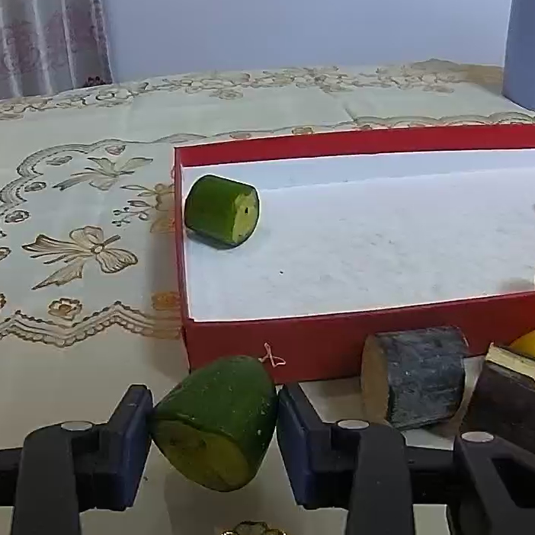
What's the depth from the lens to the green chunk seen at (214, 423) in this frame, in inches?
Its depth is about 5.0in.
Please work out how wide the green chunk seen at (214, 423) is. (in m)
Around 0.033m across.
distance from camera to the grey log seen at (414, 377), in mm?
That's 177mm.
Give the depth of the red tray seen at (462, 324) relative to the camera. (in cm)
It's roughly 20.4cm from the lens.
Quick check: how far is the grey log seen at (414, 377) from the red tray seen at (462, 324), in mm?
Roughly 42mm in a straight line.
